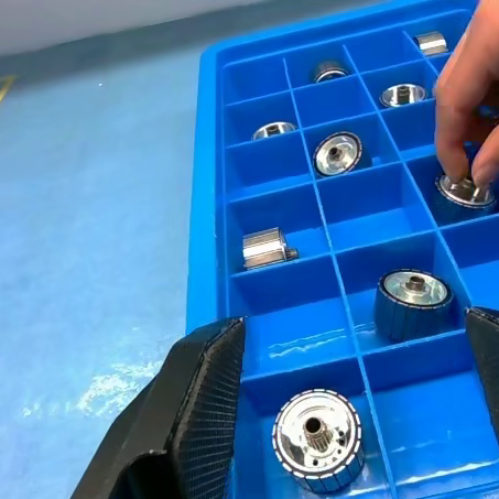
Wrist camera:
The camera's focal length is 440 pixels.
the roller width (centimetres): 3.4
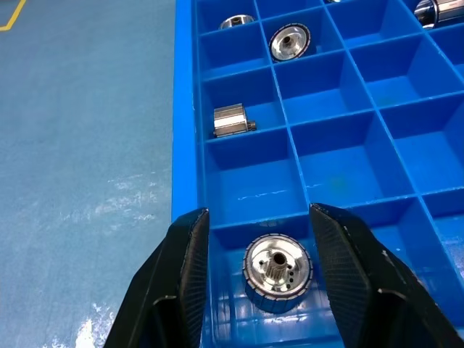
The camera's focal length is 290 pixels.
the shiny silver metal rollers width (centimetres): 3.3
